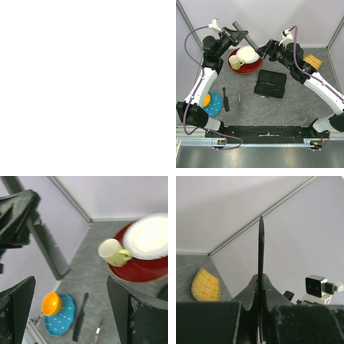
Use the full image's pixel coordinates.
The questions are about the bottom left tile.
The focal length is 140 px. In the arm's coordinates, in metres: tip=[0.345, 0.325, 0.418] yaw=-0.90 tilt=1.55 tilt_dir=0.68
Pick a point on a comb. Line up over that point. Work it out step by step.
Comb: at (47, 251)
Where the gripper would land: (156, 334)
Offset right in the image: about -0.020 m
Offset up in the image: about 0.039 m
Image right, in the arm's axes = (cos(yaw), sin(yaw)) = (cos(-0.90), sin(-0.90)) = (0.622, -0.783)
Image up, in the arm's axes = (-sin(yaw), cos(yaw)) = (0.783, 0.622)
Move = offset right * image right + offset up * image up = -0.020 * (0.622, -0.783) + 0.039 * (0.783, 0.622) = (0.018, 0.040) m
New position = tip + move = (0.345, 0.325) + (0.018, 0.040) = (0.363, 0.365) m
Length of the move = sqrt(0.018^2 + 0.040^2) = 0.044 m
Already lined up (within 0.02 m)? 0.044 >= 0.02, so no
